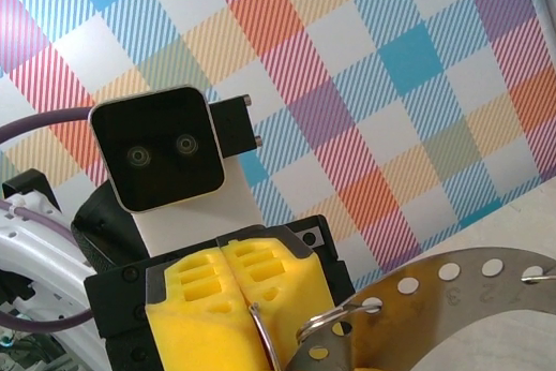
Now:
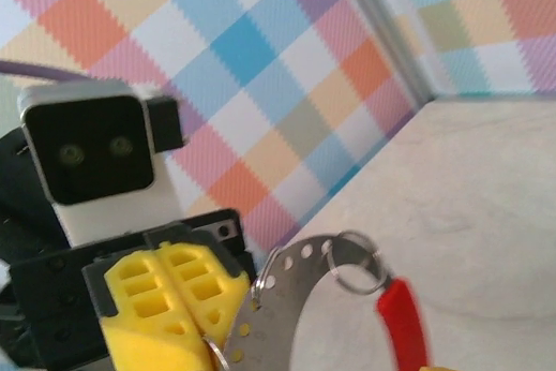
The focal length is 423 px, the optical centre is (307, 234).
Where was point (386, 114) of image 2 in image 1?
[548, 151]
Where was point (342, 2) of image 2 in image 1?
[532, 23]
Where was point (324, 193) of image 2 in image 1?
[455, 221]
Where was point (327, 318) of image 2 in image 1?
[430, 355]
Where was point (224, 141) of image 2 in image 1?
[368, 146]
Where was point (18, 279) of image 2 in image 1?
moved
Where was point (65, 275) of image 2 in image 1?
moved
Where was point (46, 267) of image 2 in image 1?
moved
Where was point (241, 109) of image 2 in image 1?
[393, 118]
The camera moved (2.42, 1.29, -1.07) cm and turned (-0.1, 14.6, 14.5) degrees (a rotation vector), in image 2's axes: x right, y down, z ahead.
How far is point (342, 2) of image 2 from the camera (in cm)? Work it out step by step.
Same point in image 1: (532, 23)
Lens distortion: small
With the camera's turn undone = (532, 23) rotated by (0.1, -14.6, -14.5) degrees = (356, 6)
Parallax in x = 356 − 342 = 14 px
Pixels from centre = 356 − 307 = 49 px
Depth = (focal length × move right − pixels from centre × move ahead) ÷ parallax = (423 × 2.42 − 49 × (-1.07)) ÷ 14 = (1023.66 − (-52.43)) ÷ 14 = 1076.09 ÷ 14 = 76.9 cm
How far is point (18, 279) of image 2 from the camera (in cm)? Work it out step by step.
Same point in image 1: it moved, so can't triangulate
Depth ≈ 16.1 cm
